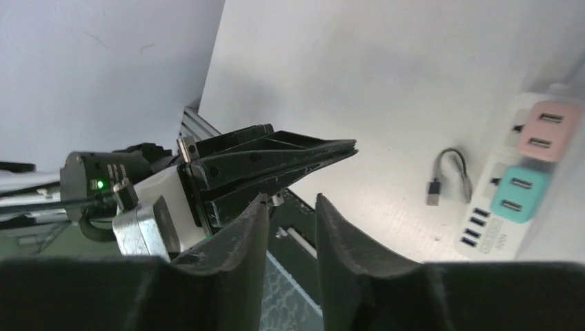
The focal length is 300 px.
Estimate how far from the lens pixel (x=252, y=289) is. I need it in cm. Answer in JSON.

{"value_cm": 8}

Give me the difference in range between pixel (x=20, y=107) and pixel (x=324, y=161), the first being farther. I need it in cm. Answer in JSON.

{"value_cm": 32}

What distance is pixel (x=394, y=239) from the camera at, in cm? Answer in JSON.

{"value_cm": 36}

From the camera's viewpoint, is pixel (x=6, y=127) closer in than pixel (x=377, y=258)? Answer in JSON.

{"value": false}

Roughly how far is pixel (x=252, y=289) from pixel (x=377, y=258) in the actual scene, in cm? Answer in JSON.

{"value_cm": 4}

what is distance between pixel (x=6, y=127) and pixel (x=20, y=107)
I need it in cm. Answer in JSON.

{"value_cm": 5}

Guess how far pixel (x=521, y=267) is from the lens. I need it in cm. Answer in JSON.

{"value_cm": 3}

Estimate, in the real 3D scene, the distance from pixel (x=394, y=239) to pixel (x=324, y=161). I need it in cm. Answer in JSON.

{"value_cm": 19}

